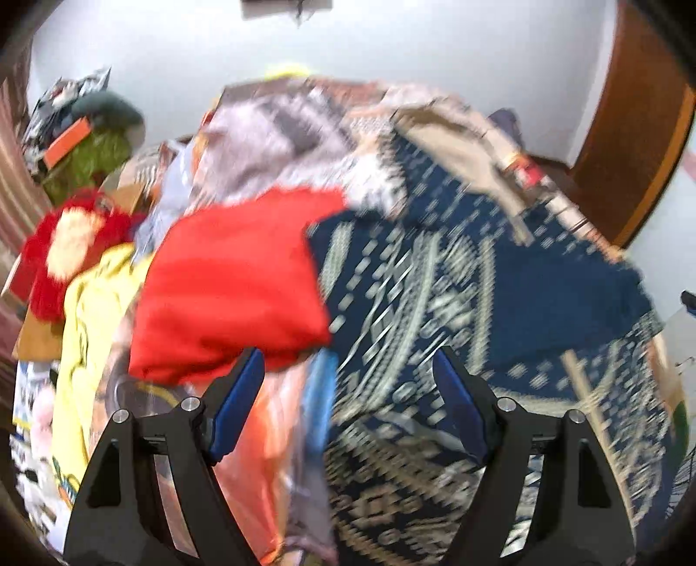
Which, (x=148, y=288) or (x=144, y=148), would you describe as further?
(x=144, y=148)

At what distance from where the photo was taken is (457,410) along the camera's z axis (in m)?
0.078

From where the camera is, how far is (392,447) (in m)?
0.161

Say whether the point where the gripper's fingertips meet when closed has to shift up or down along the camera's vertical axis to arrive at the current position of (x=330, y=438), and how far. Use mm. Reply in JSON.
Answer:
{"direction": "down", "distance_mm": 81}

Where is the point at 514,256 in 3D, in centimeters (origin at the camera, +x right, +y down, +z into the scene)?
(18.7, -2.7, 26.0)

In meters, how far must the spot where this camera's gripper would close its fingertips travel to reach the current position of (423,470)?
0.104

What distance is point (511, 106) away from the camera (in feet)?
3.823

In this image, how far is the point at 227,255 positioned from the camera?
0.249m

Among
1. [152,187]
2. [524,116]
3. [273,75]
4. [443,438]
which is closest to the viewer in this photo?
[443,438]

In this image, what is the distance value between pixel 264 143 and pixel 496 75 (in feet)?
4.854

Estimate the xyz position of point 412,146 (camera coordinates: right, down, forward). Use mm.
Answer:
(98, -207, 368)

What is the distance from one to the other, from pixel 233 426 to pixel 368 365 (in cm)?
13.6

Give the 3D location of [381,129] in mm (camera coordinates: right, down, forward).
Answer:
(67, -314, 494)

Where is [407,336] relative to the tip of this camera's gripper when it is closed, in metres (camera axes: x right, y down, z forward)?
(0.048, 0.011, 0.080)

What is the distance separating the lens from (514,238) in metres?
0.277

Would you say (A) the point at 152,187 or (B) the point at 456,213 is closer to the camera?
(B) the point at 456,213

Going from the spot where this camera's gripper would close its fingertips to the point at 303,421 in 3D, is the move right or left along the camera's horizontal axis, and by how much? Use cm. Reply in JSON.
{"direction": "left", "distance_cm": 3.8}

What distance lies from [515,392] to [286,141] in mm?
492

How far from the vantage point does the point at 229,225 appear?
0.276 m

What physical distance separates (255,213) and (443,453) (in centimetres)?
29.1

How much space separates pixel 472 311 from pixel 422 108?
0.394 metres

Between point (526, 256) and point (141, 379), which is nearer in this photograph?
point (141, 379)

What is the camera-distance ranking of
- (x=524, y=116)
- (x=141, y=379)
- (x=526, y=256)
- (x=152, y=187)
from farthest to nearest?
(x=524, y=116) > (x=152, y=187) > (x=526, y=256) > (x=141, y=379)

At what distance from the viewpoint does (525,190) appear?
11.96 inches

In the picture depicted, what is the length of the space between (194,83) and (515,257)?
5.003ft

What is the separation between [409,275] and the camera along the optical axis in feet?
0.784

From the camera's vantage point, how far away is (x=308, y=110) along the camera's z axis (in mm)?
467
